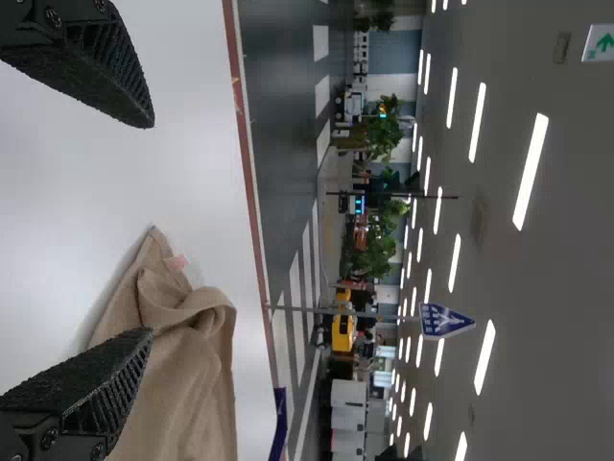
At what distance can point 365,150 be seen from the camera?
29.716ft

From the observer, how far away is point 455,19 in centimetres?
814.1

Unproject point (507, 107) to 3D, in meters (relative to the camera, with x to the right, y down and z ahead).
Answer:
(2.611, -1.551, 4.840)

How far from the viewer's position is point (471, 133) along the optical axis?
21.760 feet

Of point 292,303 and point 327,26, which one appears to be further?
point 327,26

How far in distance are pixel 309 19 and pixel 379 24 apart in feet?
25.543

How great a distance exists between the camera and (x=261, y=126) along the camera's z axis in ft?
11.686

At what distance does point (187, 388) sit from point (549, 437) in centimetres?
426.9

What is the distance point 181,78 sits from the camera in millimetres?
465

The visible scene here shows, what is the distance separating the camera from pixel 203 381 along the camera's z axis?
17.53 inches

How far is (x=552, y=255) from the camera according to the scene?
3535 mm

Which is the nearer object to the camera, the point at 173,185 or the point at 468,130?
the point at 173,185

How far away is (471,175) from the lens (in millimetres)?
6513

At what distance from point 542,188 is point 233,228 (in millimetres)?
4022

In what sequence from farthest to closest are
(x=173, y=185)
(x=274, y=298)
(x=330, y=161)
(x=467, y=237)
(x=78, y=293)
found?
(x=330, y=161) → (x=467, y=237) → (x=274, y=298) → (x=173, y=185) → (x=78, y=293)

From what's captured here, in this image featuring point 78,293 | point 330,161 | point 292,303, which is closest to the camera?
point 78,293

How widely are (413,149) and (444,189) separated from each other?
12.635 ft

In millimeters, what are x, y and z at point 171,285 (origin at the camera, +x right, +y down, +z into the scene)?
(-160, 70, 445)

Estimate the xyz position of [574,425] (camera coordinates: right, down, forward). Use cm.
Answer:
(223.0, 165.8, 310.7)

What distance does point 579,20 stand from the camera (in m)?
3.176

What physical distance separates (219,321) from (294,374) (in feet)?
17.790

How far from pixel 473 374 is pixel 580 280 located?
3.231 metres

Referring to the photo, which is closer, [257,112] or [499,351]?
[257,112]
